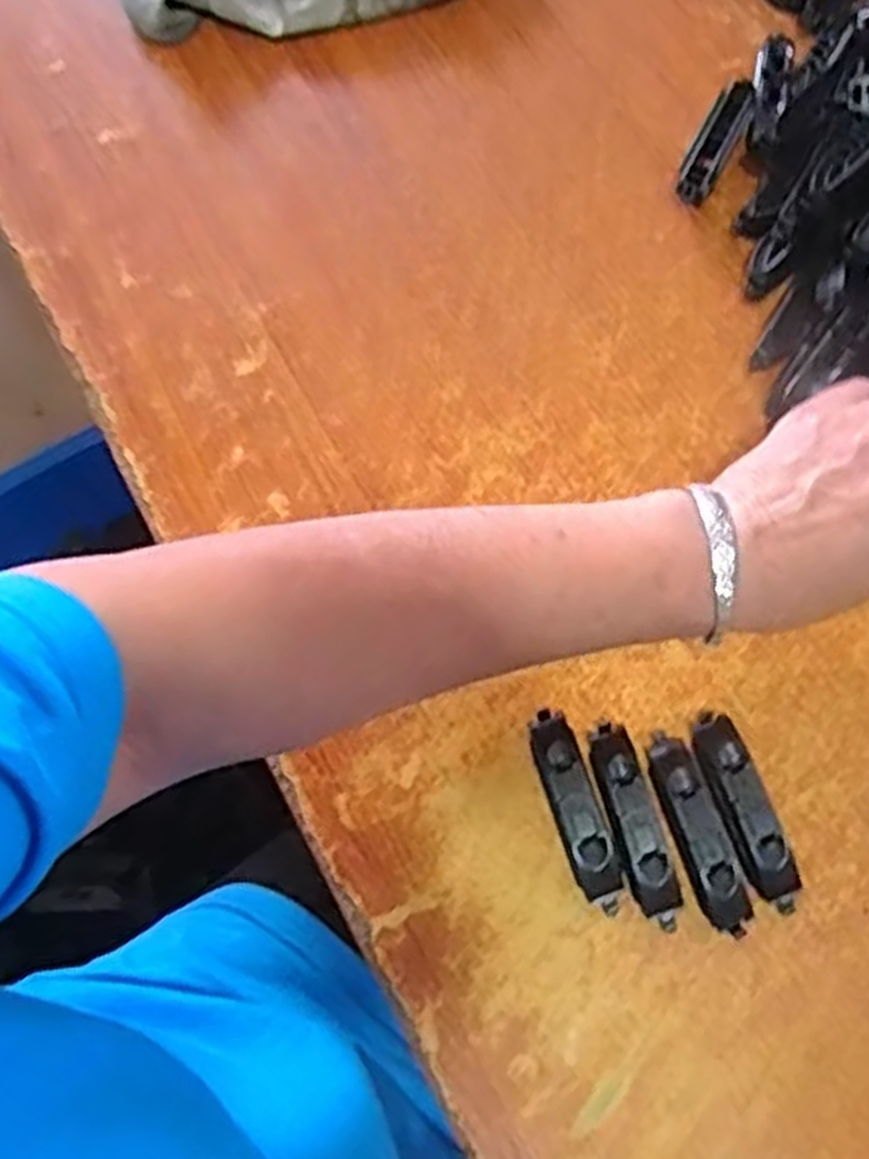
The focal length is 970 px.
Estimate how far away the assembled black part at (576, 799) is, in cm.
39.0
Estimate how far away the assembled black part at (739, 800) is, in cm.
39.3
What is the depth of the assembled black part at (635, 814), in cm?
38.9
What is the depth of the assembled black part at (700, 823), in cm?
39.1
